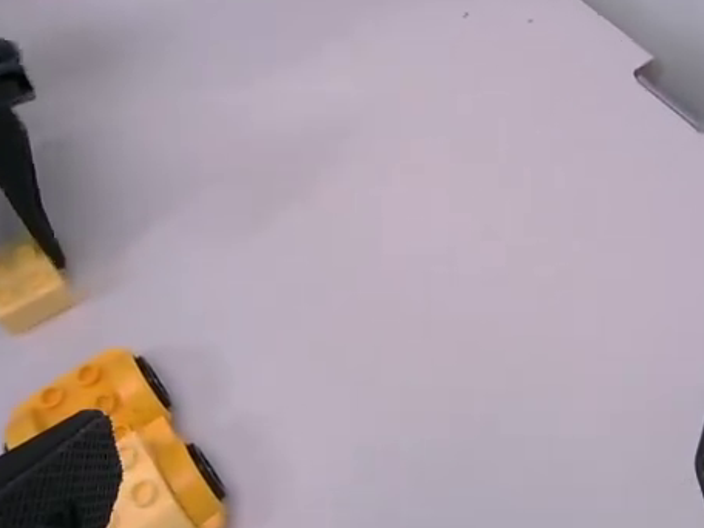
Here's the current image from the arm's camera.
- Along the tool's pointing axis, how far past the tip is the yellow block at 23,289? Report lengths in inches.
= 6.8
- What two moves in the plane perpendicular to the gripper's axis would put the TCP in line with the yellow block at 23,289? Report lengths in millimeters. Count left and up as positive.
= [181, -82]
